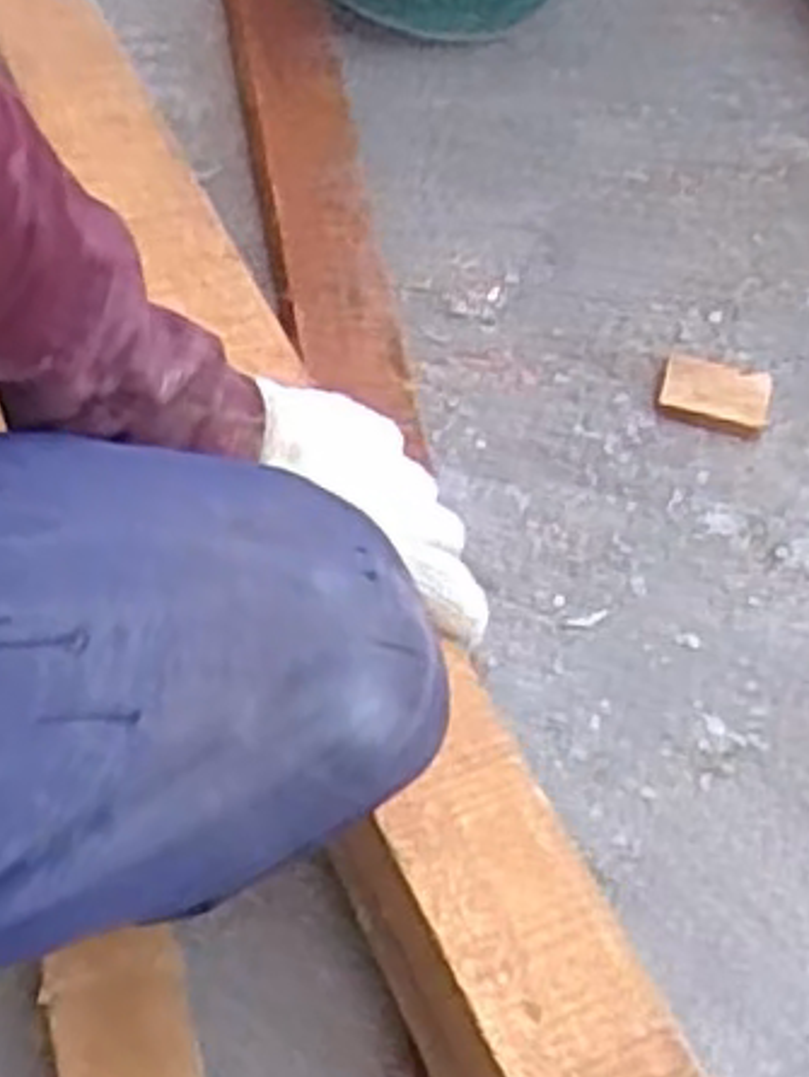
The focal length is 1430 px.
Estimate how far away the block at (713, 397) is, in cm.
72.7
